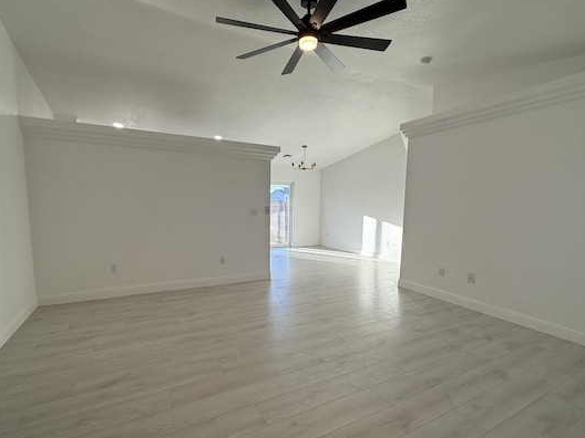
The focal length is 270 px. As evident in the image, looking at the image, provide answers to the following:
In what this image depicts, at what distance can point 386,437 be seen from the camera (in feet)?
4.63

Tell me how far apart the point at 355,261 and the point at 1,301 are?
5970mm

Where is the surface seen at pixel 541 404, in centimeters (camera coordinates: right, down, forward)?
(157, 118, 173)

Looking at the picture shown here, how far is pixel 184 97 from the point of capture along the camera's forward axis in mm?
4345

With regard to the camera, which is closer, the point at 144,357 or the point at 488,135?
the point at 144,357

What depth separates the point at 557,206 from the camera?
2823 millimetres

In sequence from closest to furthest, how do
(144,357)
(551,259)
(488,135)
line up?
(144,357) → (551,259) → (488,135)

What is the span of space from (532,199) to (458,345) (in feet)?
5.84

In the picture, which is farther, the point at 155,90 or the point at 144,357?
the point at 155,90

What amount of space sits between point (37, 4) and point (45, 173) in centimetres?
168

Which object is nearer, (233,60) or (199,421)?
(199,421)

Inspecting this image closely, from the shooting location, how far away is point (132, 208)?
3.66 meters

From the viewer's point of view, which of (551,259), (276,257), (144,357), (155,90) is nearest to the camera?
(144,357)

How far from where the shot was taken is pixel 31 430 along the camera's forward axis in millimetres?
1361

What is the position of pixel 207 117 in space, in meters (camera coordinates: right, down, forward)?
(-1.56, -1.82, 5.00)

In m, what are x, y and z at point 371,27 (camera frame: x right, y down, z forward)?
(0.82, -2.00, 3.00)

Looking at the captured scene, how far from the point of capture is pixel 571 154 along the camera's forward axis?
2.77 metres

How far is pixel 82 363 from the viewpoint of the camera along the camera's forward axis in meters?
2.00

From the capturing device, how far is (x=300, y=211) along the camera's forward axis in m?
9.16

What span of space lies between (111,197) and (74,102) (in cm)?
205

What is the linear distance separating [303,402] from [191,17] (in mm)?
3718

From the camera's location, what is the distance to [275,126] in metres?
5.68

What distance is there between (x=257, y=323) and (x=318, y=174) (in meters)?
7.20
